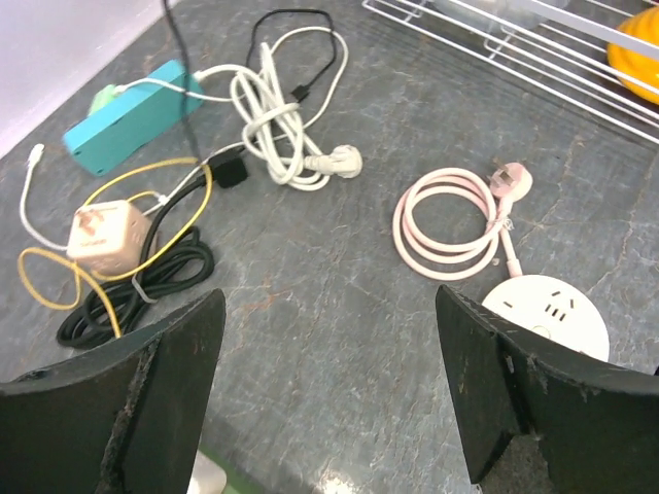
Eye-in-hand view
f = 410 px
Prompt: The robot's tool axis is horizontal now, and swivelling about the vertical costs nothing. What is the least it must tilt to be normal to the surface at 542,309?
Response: Around 89°

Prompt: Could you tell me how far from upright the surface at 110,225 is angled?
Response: Around 84°

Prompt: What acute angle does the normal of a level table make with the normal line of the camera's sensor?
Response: Around 23°

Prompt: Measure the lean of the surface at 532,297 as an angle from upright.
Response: Around 90°

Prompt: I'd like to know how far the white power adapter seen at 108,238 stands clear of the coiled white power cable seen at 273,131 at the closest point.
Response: Around 9.8 cm

